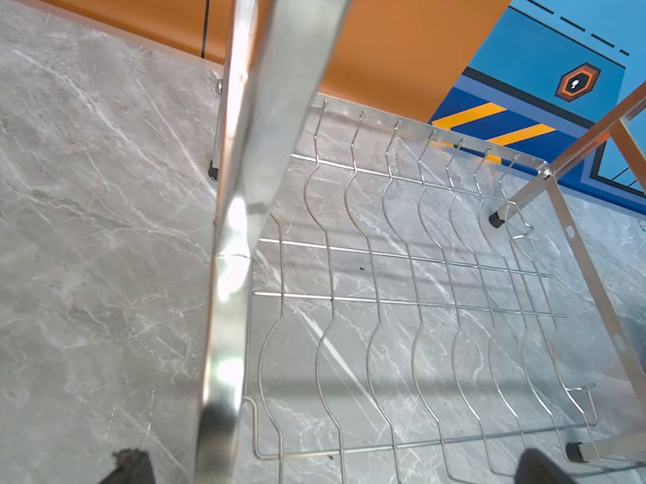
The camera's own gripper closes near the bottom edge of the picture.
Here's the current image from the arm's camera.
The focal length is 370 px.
Question: The dish rack at [386, 319] right of the gripper? Return a boolean.
Answer: true

Question: Looking at this photo, what's the depth of the dish rack at [386, 319]? Round it. Use a full sentence.
Answer: The dish rack at [386, 319] has a depth from the camera of 31 centimeters.

